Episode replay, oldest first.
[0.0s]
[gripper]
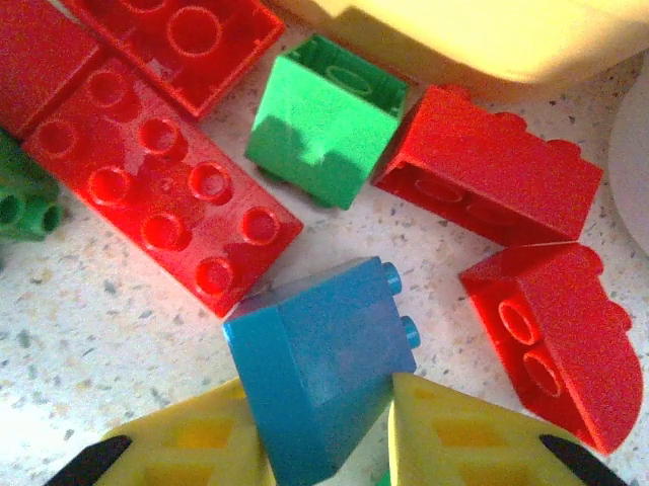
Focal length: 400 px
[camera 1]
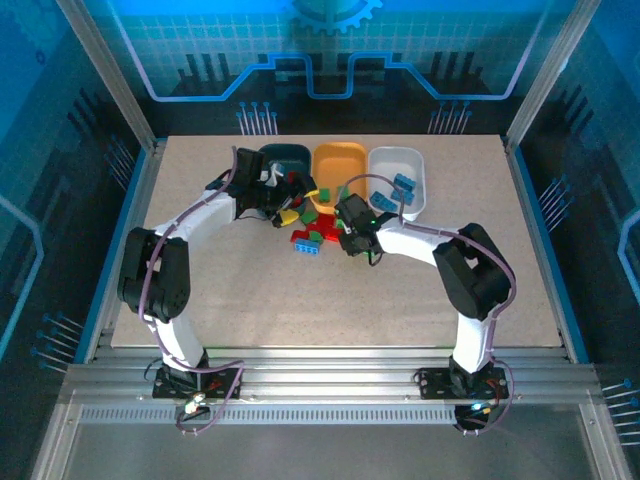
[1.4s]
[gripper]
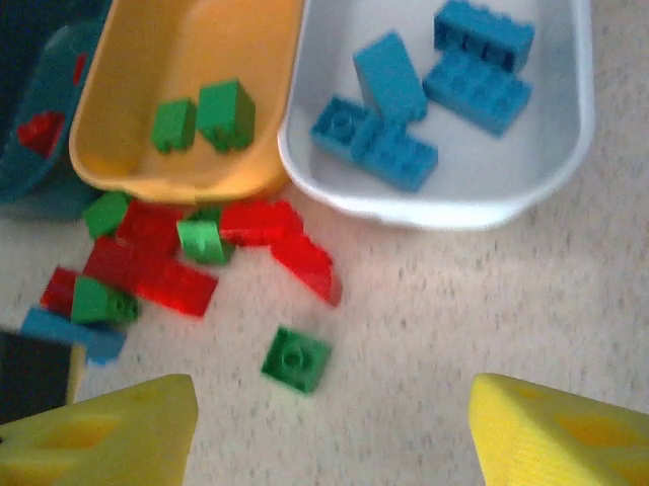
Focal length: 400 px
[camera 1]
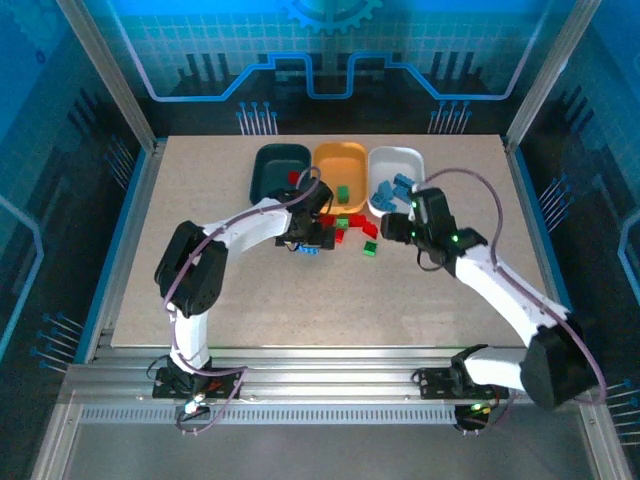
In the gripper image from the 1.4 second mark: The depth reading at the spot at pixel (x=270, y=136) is 22.7 centimetres.
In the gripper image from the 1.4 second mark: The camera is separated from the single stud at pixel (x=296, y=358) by 23.6 centimetres.
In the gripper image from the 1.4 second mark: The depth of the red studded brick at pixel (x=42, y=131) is 34.0 centimetres.
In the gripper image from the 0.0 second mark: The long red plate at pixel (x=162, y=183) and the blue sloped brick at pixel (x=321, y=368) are 5.9 centimetres apart.
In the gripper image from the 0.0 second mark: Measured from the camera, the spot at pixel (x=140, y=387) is 11.2 centimetres away.
